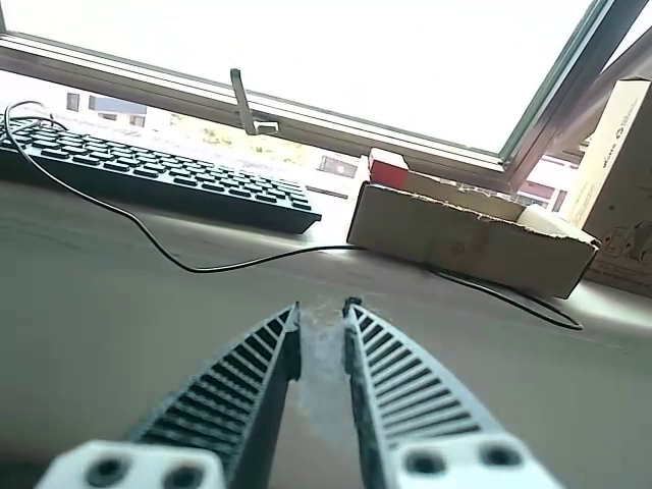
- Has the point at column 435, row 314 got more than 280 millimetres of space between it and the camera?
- yep
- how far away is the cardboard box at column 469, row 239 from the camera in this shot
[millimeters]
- 347 millimetres
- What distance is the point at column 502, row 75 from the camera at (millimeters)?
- 674 millimetres
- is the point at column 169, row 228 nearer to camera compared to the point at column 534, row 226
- yep
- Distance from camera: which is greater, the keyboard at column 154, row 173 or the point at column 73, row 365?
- the point at column 73, row 365
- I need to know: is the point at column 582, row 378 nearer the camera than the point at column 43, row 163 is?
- nope
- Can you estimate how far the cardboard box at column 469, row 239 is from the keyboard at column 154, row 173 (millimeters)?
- 236 millimetres
